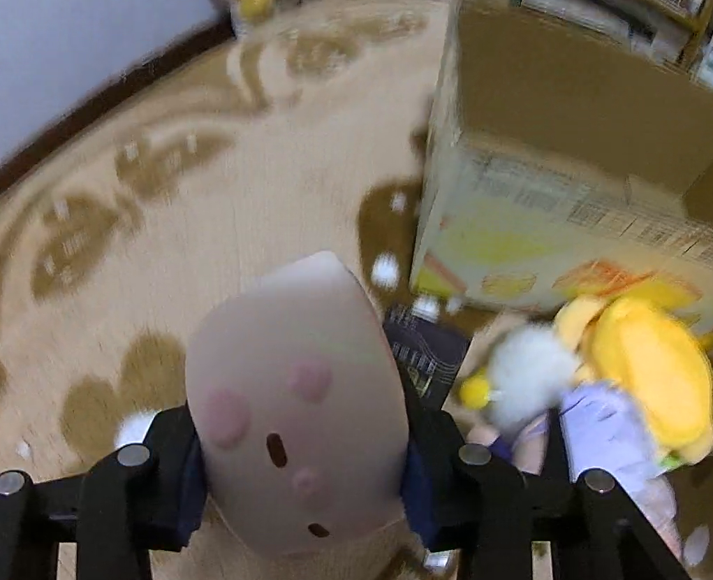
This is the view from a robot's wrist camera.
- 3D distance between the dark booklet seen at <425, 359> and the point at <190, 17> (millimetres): 1224
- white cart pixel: white cart not found
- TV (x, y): TV not visible
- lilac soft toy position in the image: <603, 429>
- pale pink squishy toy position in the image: <296, 401>
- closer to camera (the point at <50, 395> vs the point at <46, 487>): point at <46, 487>
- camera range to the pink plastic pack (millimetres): not in view
